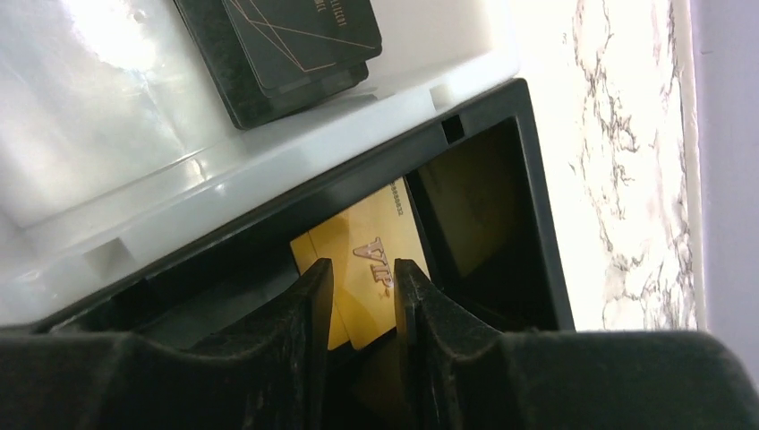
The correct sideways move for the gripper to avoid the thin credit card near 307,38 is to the right.
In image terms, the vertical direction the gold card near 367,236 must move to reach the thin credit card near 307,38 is up.
